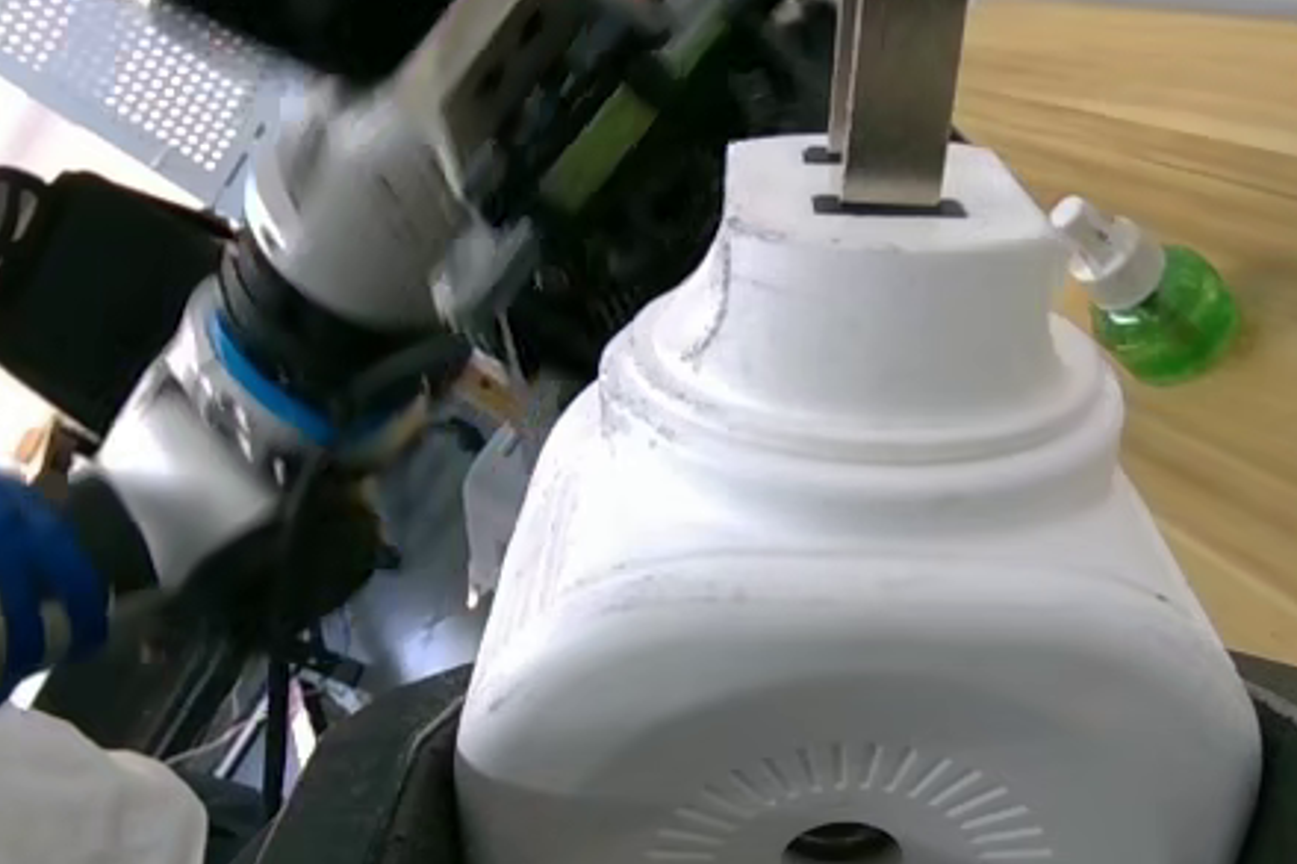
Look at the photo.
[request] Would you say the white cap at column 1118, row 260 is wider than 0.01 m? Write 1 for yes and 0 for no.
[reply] 1
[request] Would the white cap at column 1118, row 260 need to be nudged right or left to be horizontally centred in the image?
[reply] Left.
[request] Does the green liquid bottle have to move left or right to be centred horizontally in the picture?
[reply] Left.
